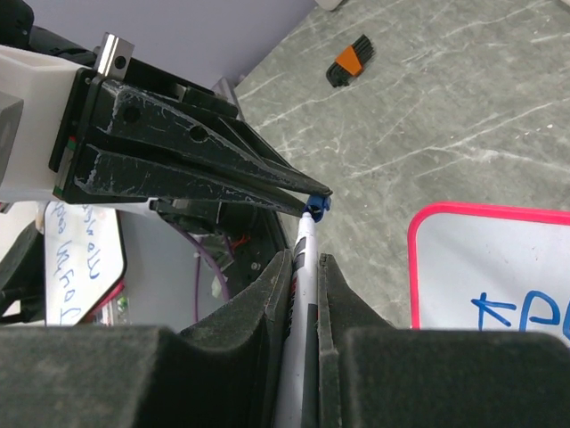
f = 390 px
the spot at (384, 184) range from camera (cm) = 46
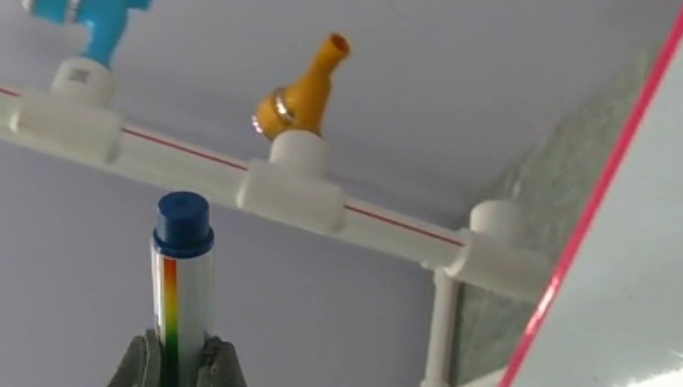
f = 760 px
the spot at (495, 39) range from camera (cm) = 77
